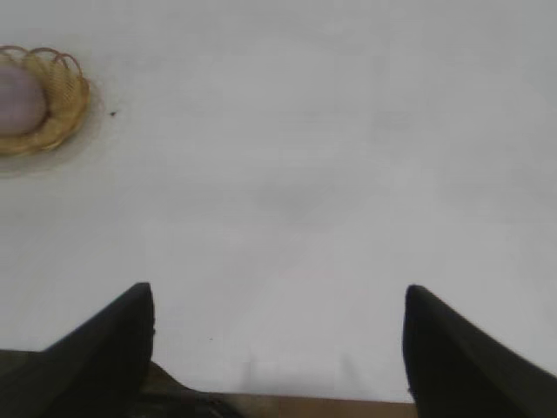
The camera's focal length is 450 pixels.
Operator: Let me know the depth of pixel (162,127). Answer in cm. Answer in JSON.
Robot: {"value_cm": 42.3}
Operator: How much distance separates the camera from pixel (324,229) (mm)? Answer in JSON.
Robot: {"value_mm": 382}
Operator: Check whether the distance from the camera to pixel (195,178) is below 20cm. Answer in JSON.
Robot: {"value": false}
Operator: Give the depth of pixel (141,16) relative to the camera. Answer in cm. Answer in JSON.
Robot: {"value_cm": 47.0}
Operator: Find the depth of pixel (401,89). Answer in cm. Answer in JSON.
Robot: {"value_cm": 43.3}
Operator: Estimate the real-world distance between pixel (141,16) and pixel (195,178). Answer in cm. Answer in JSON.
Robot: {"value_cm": 19.8}
